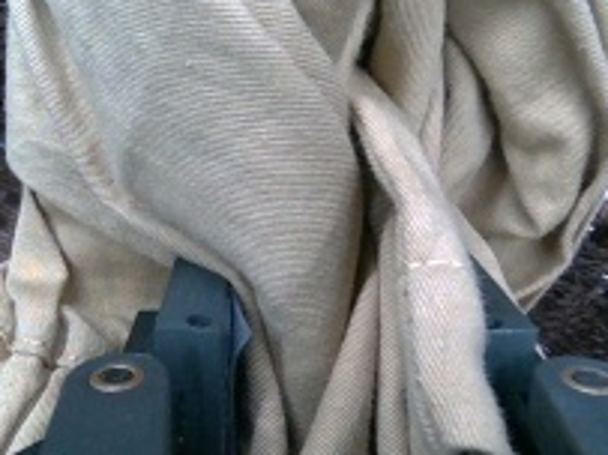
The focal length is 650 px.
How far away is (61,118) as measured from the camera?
95mm

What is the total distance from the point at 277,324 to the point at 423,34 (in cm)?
4.7

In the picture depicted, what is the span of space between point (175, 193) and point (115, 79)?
0.02 meters

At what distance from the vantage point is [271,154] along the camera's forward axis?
0.283ft

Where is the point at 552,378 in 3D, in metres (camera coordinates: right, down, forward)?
(0.028, 0.017, 0.075)

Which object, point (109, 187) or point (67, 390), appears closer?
point (67, 390)

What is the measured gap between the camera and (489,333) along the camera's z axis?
81mm

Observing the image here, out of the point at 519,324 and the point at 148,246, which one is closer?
the point at 519,324

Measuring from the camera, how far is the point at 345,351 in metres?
0.09

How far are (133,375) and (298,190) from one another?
0.03 metres

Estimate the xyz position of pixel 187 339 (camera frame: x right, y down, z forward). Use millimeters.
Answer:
(-15, 14, 81)

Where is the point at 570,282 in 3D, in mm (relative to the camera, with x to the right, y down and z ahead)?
(75, 16, 188)

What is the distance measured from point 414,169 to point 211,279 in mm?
33

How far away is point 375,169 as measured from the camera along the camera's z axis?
91 millimetres

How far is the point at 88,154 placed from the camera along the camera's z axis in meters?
0.10

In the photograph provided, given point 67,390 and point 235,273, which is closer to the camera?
point 67,390

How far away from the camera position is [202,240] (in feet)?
0.30

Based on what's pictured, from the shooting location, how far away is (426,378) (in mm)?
75

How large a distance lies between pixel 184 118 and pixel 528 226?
2.39 inches

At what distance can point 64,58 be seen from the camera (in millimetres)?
95

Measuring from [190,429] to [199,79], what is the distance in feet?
0.15
